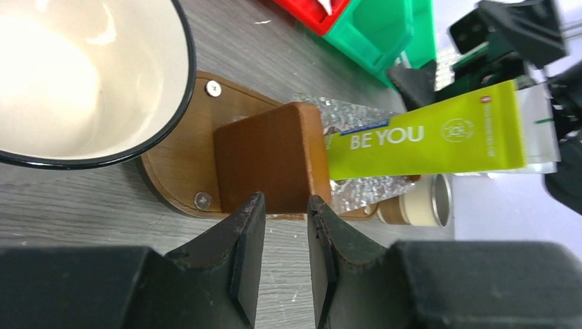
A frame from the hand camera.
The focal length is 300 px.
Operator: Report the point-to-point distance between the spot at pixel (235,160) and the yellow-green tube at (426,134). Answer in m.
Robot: Best guess: 0.114 m.
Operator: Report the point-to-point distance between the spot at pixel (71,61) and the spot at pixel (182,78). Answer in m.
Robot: Just about 0.102 m.
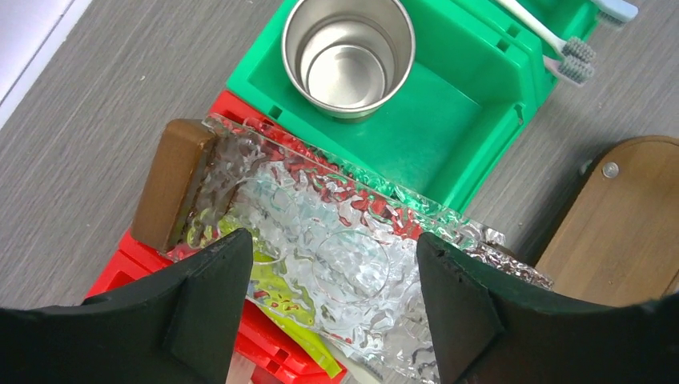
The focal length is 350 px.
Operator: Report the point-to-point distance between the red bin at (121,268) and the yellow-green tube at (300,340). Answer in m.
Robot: Best guess: 0.121 m.
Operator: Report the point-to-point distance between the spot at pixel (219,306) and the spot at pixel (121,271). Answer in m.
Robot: Just about 0.147 m.
